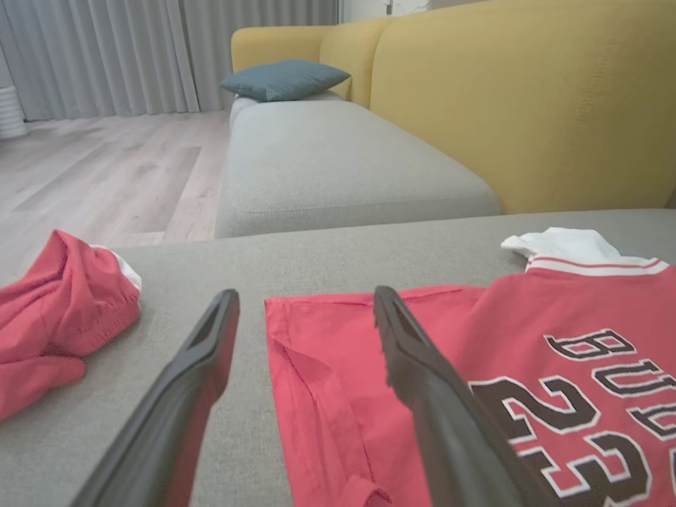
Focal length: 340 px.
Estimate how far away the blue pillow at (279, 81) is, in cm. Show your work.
Actual span ≈ 55.0 cm
Opposite edges: (231, 91), (340, 70)
Span in the image = √((340 − 231)² + (91 − 70)²) = 111 px
Distance = focal length × actual span / span in the image = 340 × 55.0 / 111 = 168.5 cm
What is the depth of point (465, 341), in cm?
25.6
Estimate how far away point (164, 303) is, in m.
0.34
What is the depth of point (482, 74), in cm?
76.2
